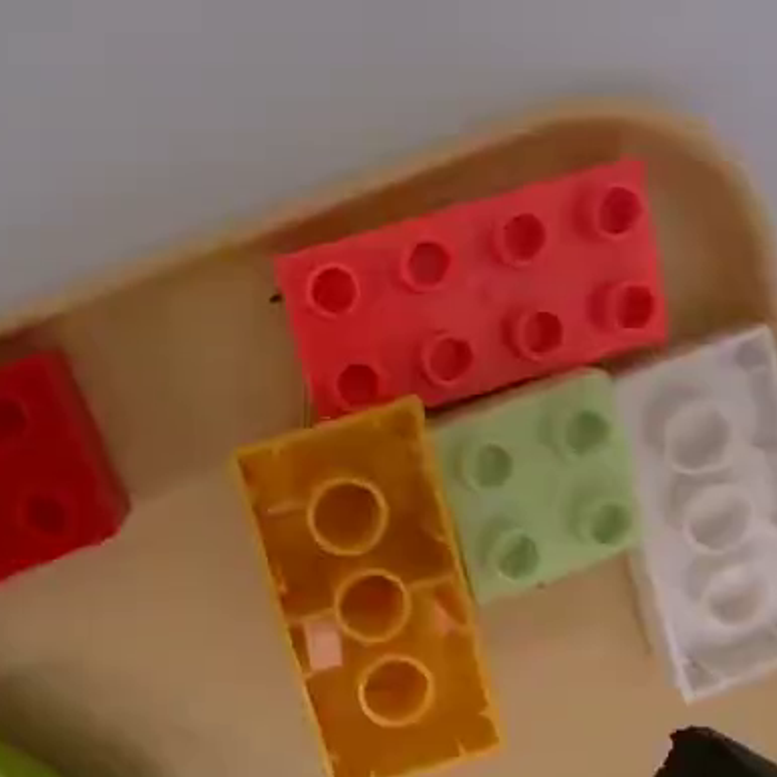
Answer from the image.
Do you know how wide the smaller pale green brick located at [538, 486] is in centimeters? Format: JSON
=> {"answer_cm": 3.2}
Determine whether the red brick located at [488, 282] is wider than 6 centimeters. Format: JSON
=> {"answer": false}
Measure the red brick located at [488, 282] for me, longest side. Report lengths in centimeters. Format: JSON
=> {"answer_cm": 6.5}
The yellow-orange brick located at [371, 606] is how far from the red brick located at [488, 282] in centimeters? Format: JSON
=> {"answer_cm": 5.9}
